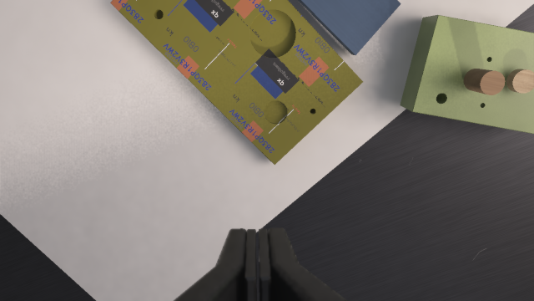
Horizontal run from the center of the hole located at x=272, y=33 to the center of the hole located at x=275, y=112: 2.8 in
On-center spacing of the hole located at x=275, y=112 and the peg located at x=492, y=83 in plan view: 6.9 in
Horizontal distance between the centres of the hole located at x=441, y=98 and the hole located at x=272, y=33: 6.3 in
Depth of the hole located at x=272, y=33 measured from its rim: 0.2 in
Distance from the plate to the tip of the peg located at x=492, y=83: 1.2 in
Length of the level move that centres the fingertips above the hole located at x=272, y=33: 2.3 in
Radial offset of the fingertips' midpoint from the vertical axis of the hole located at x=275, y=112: 0.5 in
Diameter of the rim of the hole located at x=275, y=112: 0.9 in
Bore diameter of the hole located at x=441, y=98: 0.4 in
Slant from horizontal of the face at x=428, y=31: 90°
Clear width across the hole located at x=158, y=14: 0.3 in
